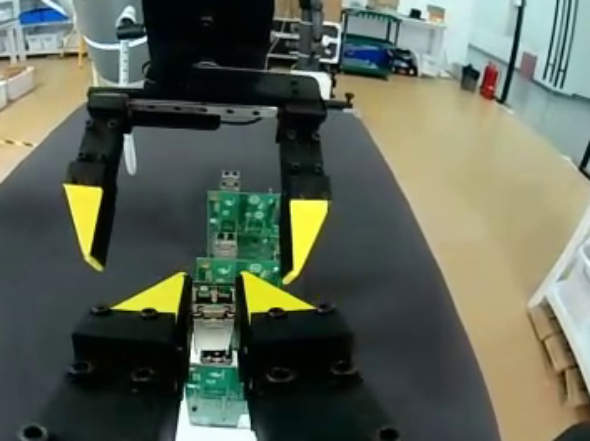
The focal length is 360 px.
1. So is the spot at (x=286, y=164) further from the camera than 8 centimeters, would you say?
Yes
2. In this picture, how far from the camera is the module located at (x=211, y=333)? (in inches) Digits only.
5.0
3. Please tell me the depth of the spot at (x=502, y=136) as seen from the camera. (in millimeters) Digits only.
2790
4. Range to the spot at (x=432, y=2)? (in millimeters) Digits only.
3712
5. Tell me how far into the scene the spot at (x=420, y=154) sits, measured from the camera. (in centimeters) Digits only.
233.2
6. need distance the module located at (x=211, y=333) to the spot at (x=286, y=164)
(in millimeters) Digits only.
90
